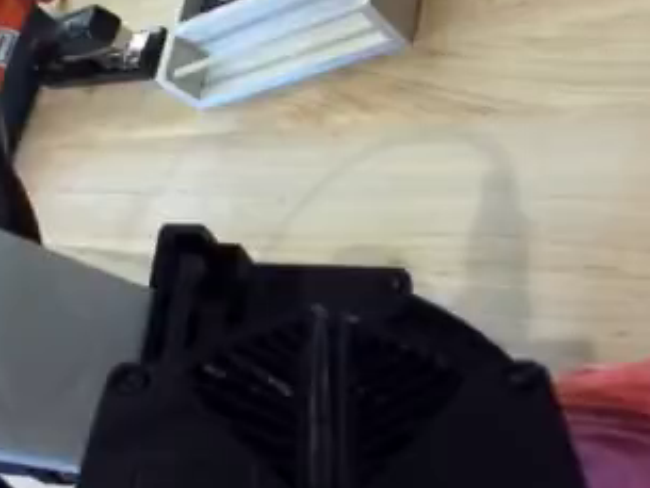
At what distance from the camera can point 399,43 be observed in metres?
0.446

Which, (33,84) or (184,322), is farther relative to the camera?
(33,84)

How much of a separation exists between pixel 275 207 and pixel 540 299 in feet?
0.612

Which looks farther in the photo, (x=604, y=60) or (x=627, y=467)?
(x=604, y=60)

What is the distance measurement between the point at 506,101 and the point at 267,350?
0.880ft

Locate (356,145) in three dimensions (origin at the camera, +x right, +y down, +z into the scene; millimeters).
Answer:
(18, -56, 443)

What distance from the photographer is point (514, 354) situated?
33.1 centimetres

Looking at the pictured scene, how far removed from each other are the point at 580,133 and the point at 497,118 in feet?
0.153

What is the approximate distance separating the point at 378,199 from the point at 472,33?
0.102 metres

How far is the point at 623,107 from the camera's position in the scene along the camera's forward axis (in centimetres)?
34.4

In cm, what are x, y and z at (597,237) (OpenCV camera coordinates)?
(11.4, -0.3, 32.7)

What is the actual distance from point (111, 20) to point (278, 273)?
1.543 ft

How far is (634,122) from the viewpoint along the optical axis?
13.31 inches

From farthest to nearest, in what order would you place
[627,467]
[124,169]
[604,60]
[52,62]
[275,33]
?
[52,62]
[124,169]
[275,33]
[604,60]
[627,467]

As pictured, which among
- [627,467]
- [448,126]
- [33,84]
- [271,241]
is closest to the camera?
[627,467]

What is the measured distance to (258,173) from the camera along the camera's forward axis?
19.35 inches

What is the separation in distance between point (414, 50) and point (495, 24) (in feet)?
0.167

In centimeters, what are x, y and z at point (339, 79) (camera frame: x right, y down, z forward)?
(0.9, -10.0, 47.6)

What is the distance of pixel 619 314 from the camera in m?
0.309

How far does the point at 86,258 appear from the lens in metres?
0.582

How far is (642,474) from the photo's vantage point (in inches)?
8.66

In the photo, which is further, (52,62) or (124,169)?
(52,62)

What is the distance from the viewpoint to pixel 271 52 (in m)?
0.516
